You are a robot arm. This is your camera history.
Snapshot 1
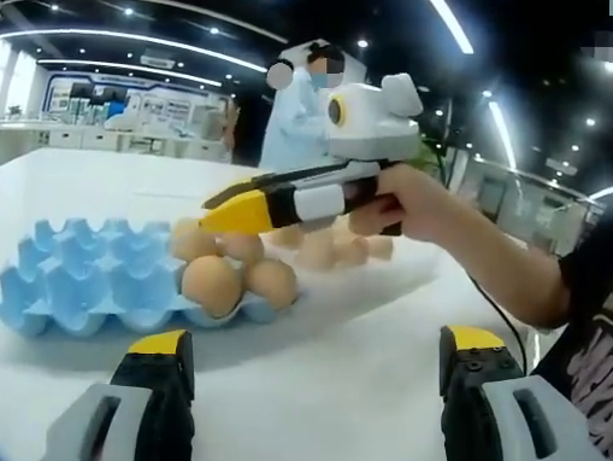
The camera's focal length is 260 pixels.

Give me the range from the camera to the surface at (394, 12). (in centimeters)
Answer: 219 cm.
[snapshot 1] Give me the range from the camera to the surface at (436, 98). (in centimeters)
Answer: 357 cm.
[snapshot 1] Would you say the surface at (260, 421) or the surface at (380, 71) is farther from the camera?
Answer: The surface at (380, 71).
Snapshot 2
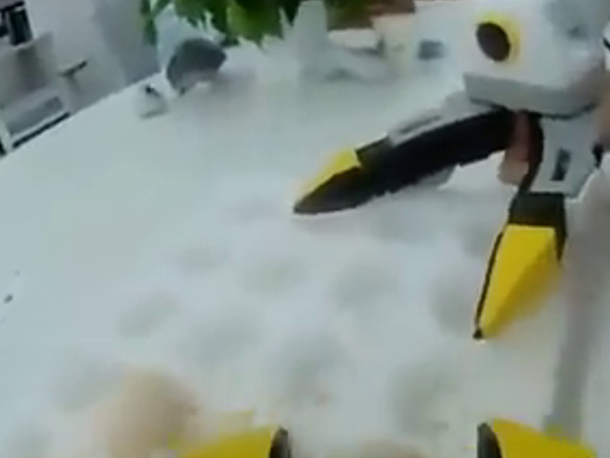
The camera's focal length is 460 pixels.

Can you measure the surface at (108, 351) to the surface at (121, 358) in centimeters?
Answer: 1 cm.
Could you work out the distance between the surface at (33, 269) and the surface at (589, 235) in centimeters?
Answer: 45 cm.
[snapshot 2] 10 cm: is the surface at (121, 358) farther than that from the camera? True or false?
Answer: True.
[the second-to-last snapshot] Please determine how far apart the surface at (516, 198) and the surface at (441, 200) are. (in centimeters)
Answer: 579 cm.
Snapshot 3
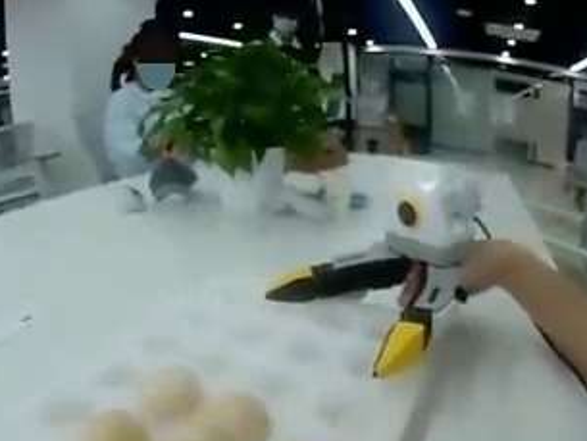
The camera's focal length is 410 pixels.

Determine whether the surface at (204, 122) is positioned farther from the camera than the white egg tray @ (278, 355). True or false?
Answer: True.
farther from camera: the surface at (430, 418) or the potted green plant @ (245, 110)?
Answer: The potted green plant @ (245, 110).
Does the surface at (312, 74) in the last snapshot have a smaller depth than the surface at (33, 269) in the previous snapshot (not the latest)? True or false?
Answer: False.
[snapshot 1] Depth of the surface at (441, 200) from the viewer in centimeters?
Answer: 21 cm.
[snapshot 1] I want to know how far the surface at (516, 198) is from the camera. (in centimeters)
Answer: 403 cm.
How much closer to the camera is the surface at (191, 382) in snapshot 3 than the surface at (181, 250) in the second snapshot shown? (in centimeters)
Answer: 4 cm.
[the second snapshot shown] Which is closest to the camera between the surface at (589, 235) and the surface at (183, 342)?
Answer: The surface at (183, 342).
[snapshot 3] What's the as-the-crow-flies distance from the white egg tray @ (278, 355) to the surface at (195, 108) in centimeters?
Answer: 59 cm.
